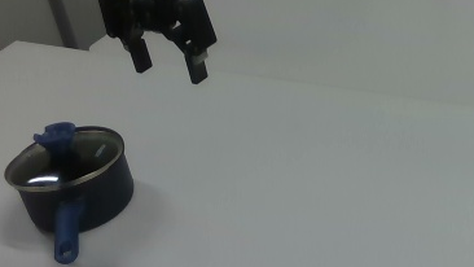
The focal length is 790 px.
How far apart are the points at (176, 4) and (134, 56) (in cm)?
11.7
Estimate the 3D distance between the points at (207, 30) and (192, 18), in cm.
2.6
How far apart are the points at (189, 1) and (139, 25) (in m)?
0.089
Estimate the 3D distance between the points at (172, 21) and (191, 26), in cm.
4.1
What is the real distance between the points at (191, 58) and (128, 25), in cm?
8.5
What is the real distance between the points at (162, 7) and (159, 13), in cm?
1.1
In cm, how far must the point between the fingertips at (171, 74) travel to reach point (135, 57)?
4.9
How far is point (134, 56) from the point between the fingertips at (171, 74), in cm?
5.1
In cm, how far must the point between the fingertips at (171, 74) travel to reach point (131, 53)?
5.5
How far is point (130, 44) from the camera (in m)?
0.929
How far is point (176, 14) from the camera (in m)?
0.872
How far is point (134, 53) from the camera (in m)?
0.929
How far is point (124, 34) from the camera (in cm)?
91.6
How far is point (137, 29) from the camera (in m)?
0.910
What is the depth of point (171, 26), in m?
0.877
